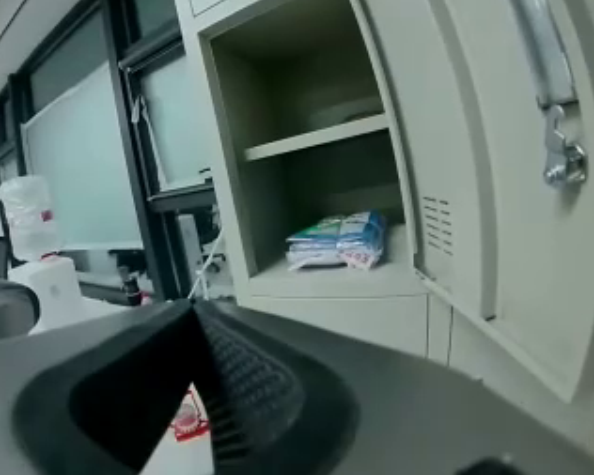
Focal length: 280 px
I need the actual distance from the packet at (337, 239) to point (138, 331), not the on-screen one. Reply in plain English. I get 40.3 cm.
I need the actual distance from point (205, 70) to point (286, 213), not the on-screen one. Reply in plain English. I get 38.9 cm.
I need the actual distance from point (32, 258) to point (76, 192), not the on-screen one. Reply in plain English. I get 78.1 cm.
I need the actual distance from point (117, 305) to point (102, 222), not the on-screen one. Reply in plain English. I get 61.4 cm.
